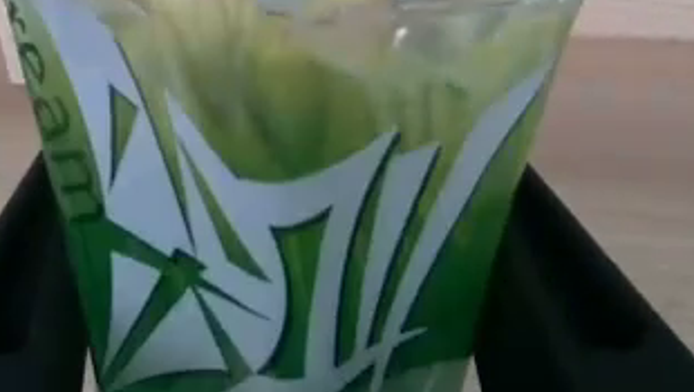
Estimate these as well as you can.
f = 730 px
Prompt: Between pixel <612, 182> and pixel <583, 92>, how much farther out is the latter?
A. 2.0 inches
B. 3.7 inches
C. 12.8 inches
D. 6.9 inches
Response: A. 2.0 inches

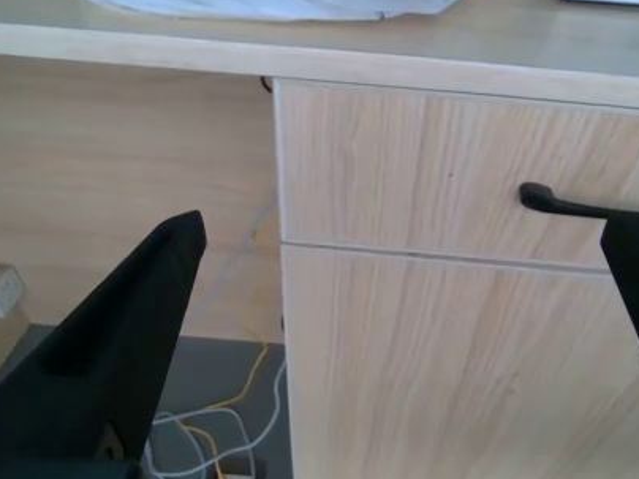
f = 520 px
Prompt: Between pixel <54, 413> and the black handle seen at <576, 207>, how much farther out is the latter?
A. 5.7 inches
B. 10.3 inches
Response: B. 10.3 inches

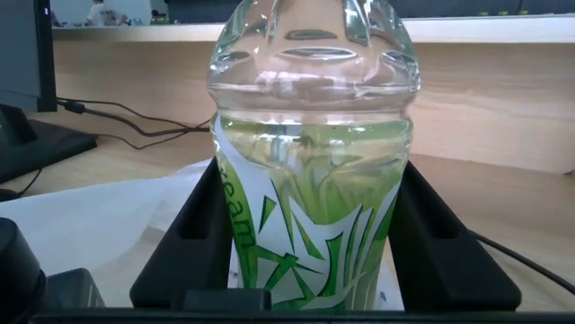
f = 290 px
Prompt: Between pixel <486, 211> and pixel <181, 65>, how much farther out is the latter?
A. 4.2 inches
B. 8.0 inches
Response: B. 8.0 inches

